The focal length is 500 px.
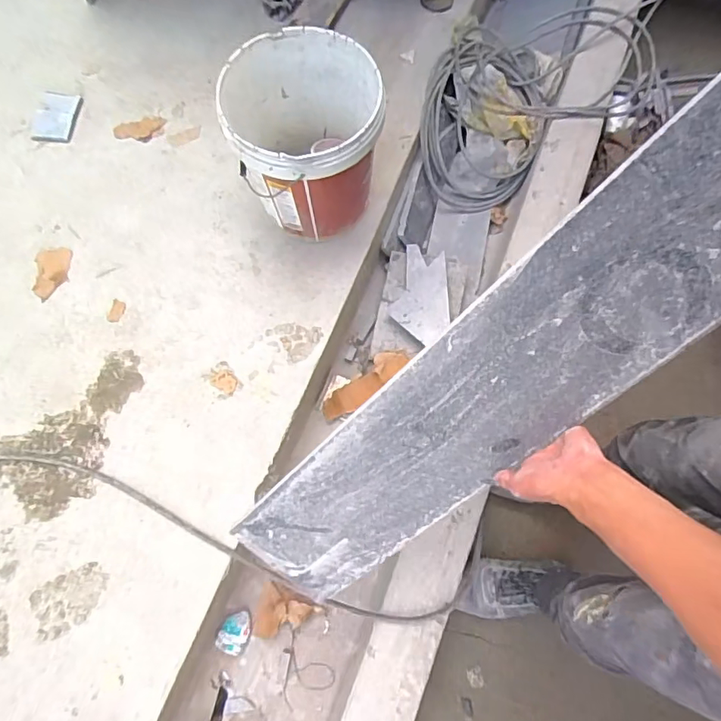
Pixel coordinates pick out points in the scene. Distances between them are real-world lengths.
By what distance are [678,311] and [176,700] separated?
1232 millimetres

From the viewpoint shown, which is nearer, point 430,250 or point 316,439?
point 316,439

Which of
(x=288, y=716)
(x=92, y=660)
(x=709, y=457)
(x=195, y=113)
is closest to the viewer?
(x=709, y=457)

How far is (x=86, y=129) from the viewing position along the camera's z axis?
4.421 feet

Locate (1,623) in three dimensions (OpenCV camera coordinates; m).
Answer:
(-0.708, 0.518, 0.988)

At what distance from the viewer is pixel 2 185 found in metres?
1.33

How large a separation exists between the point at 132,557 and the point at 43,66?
1.39 m

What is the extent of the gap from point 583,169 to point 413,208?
1.400ft

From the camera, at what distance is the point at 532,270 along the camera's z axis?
1.727ft

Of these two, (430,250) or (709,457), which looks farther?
(430,250)

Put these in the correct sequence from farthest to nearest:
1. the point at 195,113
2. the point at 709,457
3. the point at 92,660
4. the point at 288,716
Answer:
the point at 195,113 > the point at 288,716 > the point at 92,660 > the point at 709,457

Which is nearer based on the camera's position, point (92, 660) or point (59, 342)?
point (92, 660)

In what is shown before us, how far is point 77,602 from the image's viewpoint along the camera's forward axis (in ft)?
3.28

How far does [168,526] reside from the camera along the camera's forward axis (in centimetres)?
102.0

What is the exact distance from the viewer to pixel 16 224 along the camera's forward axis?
128.9 cm

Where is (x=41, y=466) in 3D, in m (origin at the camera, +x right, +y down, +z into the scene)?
(-0.685, 0.227, 1.076)

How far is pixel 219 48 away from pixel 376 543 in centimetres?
144.7

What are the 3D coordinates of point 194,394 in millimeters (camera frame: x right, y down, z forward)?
(-368, 75, 1110)

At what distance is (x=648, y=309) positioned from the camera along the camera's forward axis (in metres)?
0.52

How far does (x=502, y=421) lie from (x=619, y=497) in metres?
0.17

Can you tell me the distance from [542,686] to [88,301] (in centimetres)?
134.2

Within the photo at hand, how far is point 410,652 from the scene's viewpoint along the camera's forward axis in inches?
36.41

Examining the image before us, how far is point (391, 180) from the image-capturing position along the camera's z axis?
1.29m
